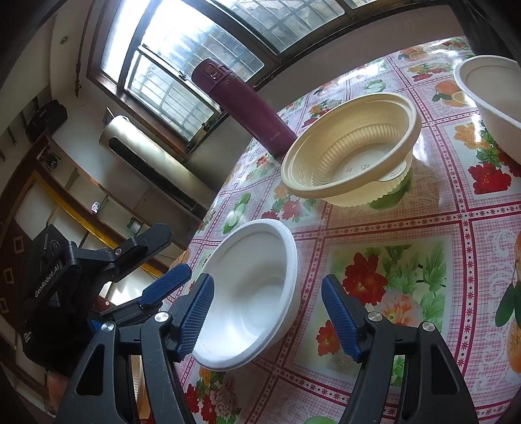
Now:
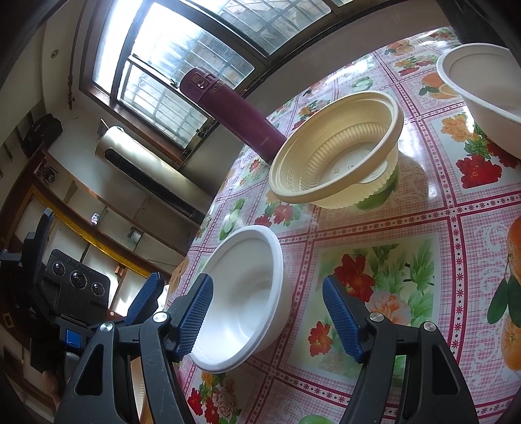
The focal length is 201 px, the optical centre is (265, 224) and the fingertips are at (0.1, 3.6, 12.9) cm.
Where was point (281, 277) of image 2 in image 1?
[295, 273]
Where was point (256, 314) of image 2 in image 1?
[262, 312]
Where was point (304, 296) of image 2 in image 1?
[313, 294]
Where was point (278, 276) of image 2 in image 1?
[293, 271]
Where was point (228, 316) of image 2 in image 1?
[232, 313]
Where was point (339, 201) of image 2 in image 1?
[351, 199]
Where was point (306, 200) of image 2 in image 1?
[318, 196]
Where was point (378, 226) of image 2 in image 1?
[392, 226]
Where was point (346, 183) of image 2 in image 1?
[361, 181]
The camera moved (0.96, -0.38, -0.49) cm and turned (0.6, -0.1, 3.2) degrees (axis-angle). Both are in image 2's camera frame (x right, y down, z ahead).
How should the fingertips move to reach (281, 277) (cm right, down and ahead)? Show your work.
Same point in image 1: (295, 273)
Lens distortion: small
Without the rotation = (295, 273) rotated by (-0.6, 0.1, -3.2) degrees = (298, 273)
Disparity in x = 298 - 281 = 17 px
Pixels from centre = 298 - 265 = 33 px
Depth = (focal length × move right - pixels from centre × move ahead) / disparity = (201 × 0.96 - 33 × (-0.49)) / 17 = (192.96 - (-16.17)) / 17 = 209.13 / 17 = 12.3 cm
Right of the camera = (x - centre x) × depth / focal length = (281 - 265) × 12.3 / 201 = 1.0 cm
Down from the camera = (y - centre y) × depth / focal length = (277 - 224) × 12.3 / 201 = 3.2 cm
From the fingertips = (right, down, depth) - fingertips = (1.0, 3.2, 12.3) - (0.1, 3.6, 12.9) = (0.9, -0.4, -0.6) cm
Between the fingers? yes
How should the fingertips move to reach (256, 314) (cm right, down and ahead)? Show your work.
Same point in image 1: (262, 312)
Lens distortion: too large to triangulate
Depth ≈ 17.5 cm
Right of the camera ≈ -0.9 cm
Down from the camera ≈ 8.4 cm
From the fingertips = (right, down, depth) - fingertips = (-0.9, 8.4, 17.5) - (0.1, 3.6, 12.9) = (-1.0, 4.8, 4.6) cm
Between the fingers? no
